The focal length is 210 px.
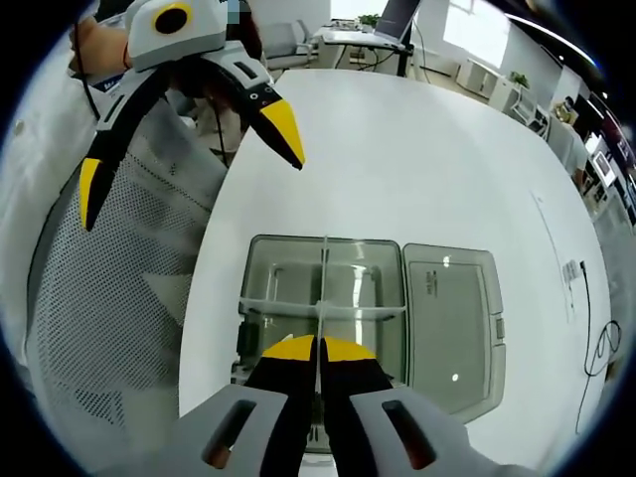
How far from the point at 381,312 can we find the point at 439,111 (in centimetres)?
49.7

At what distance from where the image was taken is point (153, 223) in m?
0.18

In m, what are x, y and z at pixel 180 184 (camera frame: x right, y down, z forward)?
(-0.172, -0.073, 0.213)

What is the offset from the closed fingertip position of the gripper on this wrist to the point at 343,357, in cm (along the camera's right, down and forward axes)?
(0.7, -0.9, -4.0)

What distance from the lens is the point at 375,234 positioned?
0.21m

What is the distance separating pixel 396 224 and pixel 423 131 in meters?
0.24

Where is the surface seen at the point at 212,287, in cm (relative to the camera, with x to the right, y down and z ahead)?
(-10.8, 4.5, 18.9)

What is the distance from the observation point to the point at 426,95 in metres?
0.42

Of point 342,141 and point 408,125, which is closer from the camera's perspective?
point 342,141

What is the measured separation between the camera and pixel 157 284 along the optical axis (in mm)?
177

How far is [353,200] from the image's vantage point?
237 millimetres

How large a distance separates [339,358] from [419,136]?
1.207 feet

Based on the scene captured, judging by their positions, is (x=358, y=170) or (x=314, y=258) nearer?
(x=314, y=258)

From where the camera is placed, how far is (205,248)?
0.21 meters

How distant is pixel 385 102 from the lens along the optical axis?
1.207 feet

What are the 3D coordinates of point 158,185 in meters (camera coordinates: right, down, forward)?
(-0.188, -0.067, 0.186)

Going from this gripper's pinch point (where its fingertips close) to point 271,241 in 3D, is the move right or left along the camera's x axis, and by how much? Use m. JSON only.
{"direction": "left", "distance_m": 0.041}

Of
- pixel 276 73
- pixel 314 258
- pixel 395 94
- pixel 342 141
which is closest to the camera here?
pixel 314 258

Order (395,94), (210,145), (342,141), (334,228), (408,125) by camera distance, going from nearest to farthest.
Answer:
(334,228)
(342,141)
(408,125)
(395,94)
(210,145)

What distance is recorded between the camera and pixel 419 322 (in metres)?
0.14

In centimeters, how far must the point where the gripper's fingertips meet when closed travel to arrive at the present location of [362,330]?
5.7

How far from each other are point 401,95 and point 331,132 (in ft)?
0.93

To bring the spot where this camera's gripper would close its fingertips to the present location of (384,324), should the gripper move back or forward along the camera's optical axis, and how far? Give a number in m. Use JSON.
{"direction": "forward", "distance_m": 0.041}

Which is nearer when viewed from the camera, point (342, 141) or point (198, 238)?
point (198, 238)

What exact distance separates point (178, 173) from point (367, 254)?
0.782ft

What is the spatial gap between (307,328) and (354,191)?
0.532 feet

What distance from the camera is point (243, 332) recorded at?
13.2cm
